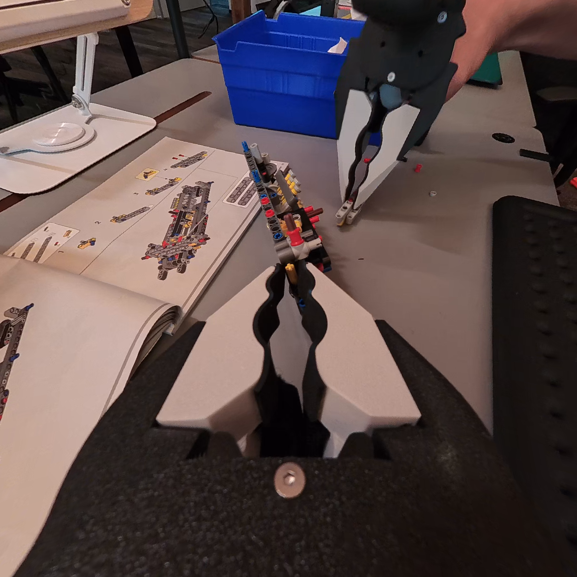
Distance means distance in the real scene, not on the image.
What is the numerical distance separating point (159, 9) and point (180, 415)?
213.30 inches

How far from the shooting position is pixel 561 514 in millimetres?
130

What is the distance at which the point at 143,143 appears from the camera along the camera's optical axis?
394mm

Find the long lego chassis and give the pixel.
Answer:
(279,208)

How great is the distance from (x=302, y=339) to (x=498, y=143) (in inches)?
19.06

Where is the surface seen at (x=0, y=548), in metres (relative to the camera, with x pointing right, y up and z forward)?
(-0.145, -0.132, 0.131)

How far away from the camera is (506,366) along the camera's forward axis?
0.19 metres

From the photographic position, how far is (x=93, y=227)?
0.905ft

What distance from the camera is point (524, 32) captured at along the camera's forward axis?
246 millimetres

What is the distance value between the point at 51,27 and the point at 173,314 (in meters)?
0.31

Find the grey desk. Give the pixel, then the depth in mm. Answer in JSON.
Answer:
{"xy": [421, 282], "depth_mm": 249}

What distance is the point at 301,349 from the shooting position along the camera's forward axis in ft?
0.67

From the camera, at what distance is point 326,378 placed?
0.07 m

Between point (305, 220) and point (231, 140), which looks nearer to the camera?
point (305, 220)

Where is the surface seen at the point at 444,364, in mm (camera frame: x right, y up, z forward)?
(122, -60, 200)

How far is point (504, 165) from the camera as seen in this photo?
38.6cm

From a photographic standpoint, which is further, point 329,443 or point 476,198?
point 476,198

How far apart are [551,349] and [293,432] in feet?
0.65

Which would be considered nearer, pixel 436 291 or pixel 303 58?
pixel 436 291
